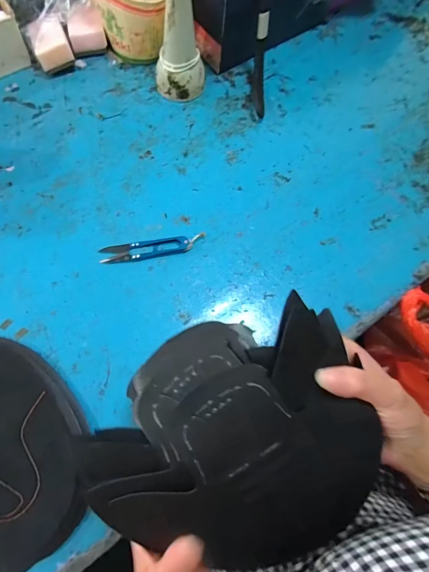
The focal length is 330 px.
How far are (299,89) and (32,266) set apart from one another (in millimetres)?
443

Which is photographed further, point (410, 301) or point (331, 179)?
point (331, 179)

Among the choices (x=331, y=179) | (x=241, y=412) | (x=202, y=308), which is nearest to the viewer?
(x=241, y=412)

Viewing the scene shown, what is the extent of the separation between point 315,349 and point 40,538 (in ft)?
0.93

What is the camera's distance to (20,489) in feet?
0.89

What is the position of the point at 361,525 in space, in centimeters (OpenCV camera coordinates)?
(12.9, 21.1, 28.4)

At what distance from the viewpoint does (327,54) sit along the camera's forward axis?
538mm

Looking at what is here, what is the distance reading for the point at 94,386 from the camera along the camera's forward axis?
0.33 meters

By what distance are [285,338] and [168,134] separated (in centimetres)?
34.9

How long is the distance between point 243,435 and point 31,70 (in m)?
0.57

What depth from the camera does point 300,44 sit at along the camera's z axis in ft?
1.79

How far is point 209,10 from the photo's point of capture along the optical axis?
45.2 cm

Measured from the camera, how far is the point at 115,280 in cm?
37.3

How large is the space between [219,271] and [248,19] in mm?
329

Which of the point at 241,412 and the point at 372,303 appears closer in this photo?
the point at 241,412

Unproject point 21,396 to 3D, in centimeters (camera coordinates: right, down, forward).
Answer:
(-18.8, 10.9, 30.2)

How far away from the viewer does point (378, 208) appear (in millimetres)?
439

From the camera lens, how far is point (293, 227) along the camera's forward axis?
420 mm

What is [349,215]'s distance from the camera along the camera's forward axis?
43.1cm

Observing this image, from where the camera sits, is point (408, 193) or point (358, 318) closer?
point (358, 318)

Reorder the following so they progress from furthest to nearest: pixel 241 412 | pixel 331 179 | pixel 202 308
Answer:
pixel 331 179, pixel 202 308, pixel 241 412

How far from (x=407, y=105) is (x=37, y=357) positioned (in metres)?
0.59

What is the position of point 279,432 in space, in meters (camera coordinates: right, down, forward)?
(0.046, 0.106, 0.233)
